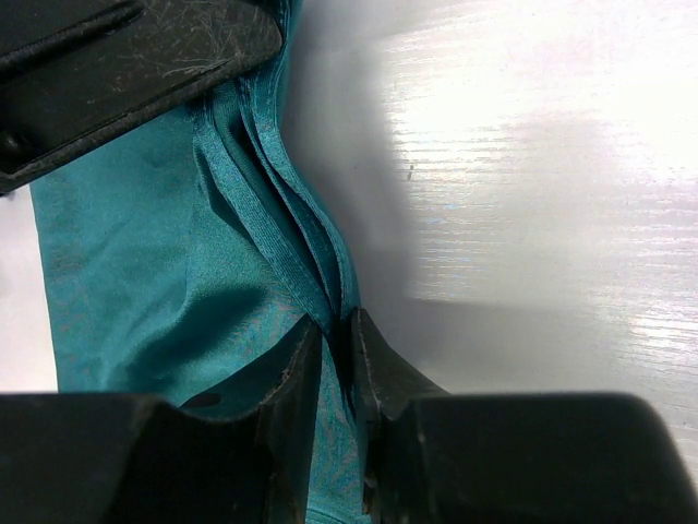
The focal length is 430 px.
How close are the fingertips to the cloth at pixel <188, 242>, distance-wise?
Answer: 8.3 centimetres.
